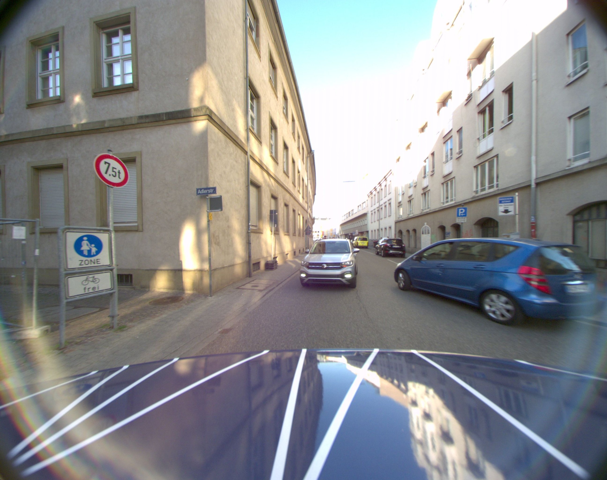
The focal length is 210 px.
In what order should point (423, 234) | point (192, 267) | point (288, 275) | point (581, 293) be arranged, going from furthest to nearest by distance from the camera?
point (423, 234)
point (288, 275)
point (192, 267)
point (581, 293)

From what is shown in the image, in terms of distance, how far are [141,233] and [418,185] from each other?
19.7 metres

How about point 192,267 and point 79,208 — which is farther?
point 79,208

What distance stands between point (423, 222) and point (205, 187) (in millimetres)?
17181

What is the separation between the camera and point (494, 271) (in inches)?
166

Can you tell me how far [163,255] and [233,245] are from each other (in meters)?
2.06

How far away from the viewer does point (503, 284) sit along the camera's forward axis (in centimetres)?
367

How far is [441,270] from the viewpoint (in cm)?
492

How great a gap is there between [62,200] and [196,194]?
194 inches

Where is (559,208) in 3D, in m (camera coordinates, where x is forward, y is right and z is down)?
(6.89, 8.25, -1.09)

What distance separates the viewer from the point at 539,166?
7.53m

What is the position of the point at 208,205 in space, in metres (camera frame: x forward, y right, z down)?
(5.74, -2.59, -0.99)

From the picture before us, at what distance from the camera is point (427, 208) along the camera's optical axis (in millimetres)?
16903

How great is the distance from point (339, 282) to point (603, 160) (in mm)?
7782

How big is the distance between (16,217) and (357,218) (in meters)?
48.1

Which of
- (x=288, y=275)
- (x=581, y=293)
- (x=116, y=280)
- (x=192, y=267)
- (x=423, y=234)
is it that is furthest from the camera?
(x=423, y=234)

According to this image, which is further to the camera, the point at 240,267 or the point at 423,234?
the point at 423,234

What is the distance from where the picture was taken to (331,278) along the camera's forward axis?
20.2 ft

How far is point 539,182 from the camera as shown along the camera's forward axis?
755cm

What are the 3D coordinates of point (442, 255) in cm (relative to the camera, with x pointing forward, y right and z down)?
(519, 335, 31)

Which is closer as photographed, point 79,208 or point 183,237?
point 183,237

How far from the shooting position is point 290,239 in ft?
52.9

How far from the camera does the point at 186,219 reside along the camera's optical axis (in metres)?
6.05
